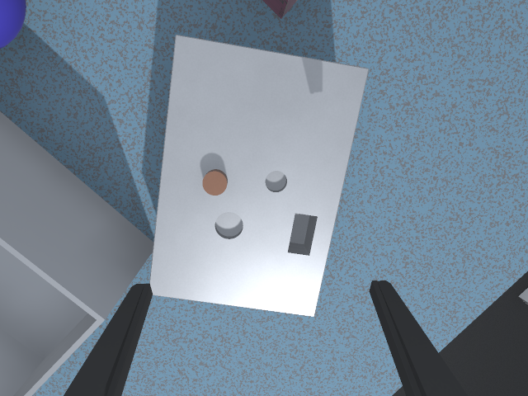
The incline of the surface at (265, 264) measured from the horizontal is 0 degrees.
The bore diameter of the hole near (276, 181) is 1 cm.
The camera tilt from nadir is 13 degrees.
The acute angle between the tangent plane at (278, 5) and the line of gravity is 0 degrees.
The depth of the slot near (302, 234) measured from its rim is 2 cm.
